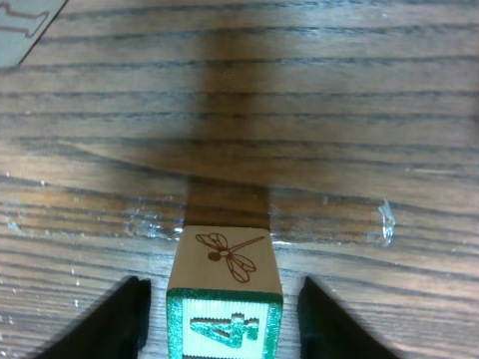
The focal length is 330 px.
> In its own camera frame, must the tool tip rise or drop to point straight at the cube at (x=224, y=288)?
up
> The cube at (x=224, y=288) is how far from the camera (inches)?
3 inches
